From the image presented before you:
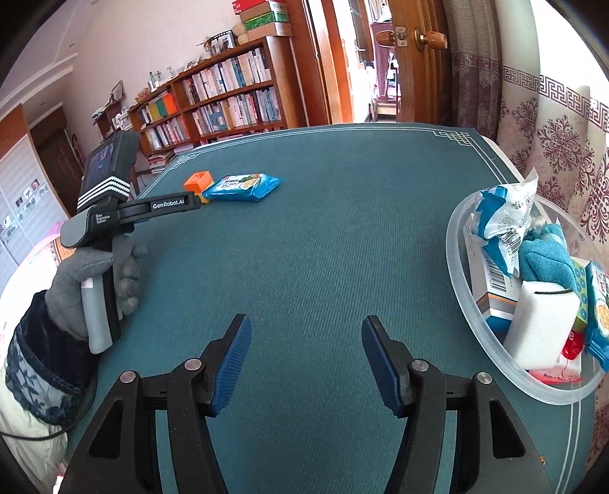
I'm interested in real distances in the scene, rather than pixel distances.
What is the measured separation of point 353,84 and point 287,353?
2.753 metres

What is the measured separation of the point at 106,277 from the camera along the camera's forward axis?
0.545 feet

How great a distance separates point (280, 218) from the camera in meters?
0.270

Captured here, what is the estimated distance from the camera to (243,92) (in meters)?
1.095

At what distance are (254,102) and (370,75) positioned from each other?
196.9cm

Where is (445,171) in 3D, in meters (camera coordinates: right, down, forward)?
(0.199, -0.122, 0.274)

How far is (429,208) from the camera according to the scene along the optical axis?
9.18 inches

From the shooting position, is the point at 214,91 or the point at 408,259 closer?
the point at 408,259

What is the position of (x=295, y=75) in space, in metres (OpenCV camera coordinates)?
(-0.054, -1.033, 1.033)

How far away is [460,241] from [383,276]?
0.240 feet

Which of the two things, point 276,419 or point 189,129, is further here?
point 189,129

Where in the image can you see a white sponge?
[540,323]

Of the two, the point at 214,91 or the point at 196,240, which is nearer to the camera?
the point at 196,240

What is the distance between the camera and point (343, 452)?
108 millimetres

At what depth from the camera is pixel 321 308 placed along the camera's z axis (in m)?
0.184

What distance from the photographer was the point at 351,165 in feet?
1.050

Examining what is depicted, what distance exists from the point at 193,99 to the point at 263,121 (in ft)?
1.985

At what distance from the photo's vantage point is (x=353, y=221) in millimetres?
242
